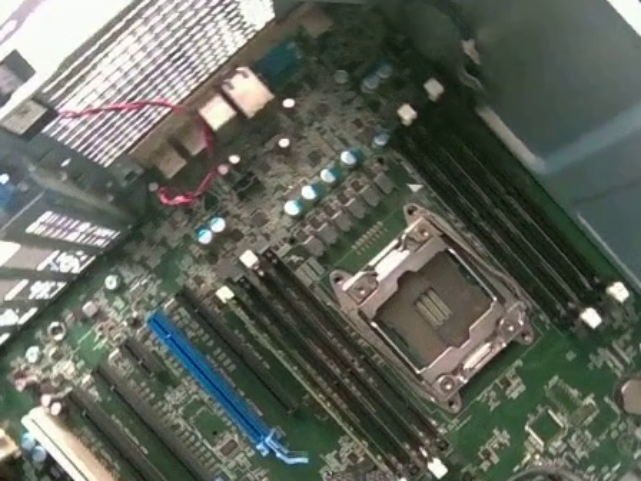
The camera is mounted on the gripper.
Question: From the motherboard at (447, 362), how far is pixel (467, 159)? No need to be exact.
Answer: 11cm

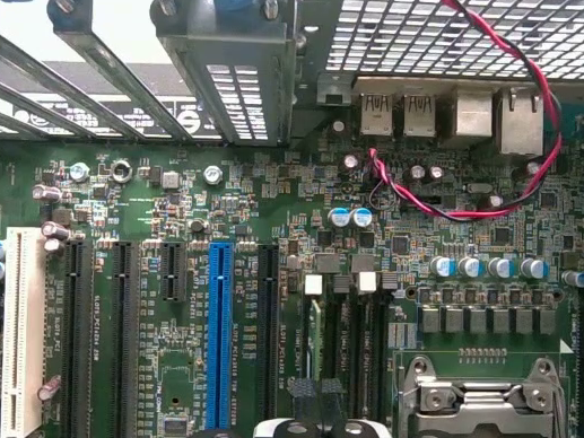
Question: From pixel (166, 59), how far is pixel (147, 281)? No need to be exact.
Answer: 11cm

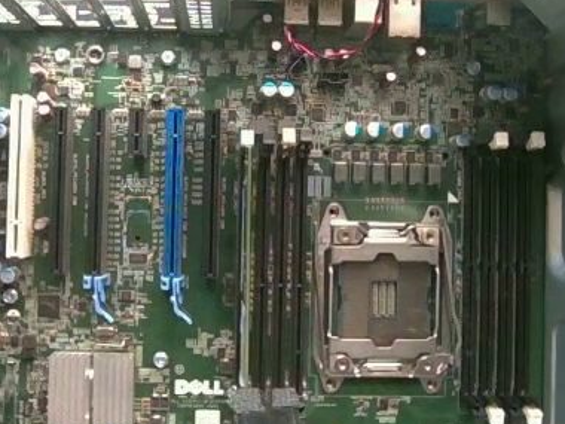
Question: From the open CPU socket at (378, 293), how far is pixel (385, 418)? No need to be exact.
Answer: 7cm

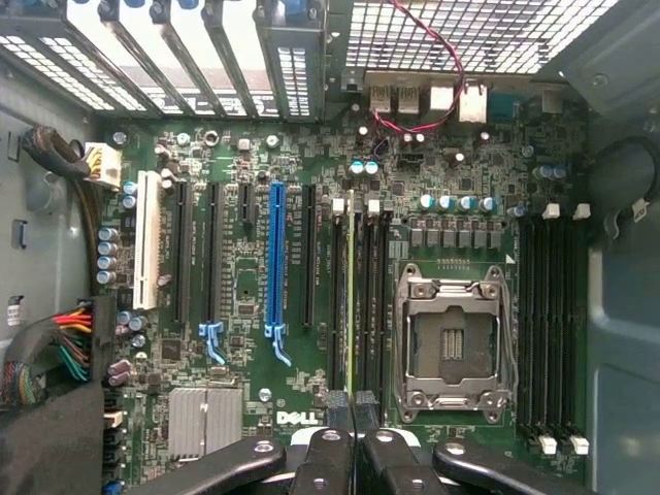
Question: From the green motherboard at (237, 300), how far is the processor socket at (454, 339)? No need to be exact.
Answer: 14cm

